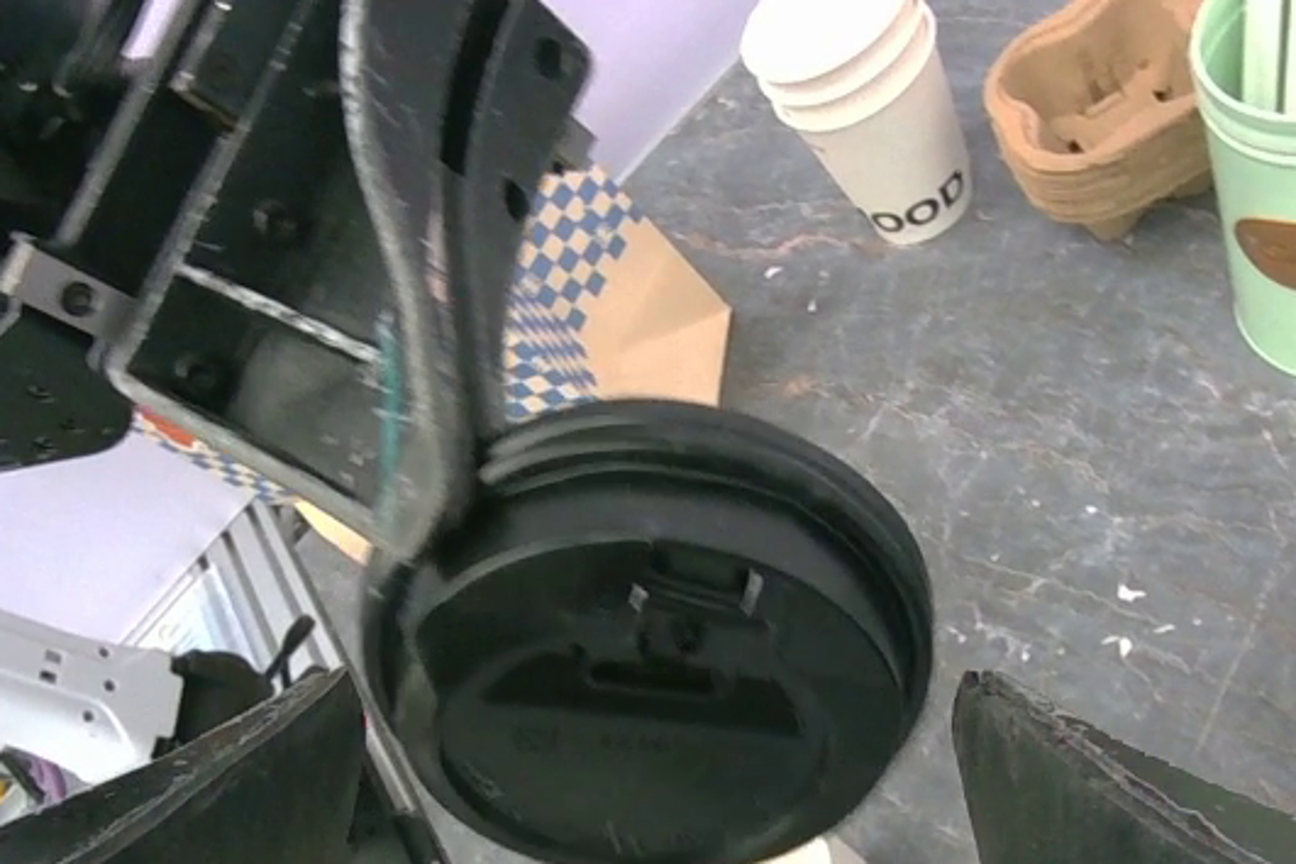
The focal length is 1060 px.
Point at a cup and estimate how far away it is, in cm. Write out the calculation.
Pixel: (840, 40)
Edges: (806, 143), (940, 58)
Size in the image = sqrt((940 - 806)**2 + (143 - 58)**2) = 159 px
Physical size ~ 7.5 cm
Distance = focal length * physical size / size in the image = 1060 * 7.5 / 159 = 50.0 cm
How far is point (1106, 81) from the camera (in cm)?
53.1
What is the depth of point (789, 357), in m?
0.629
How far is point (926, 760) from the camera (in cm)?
48.1
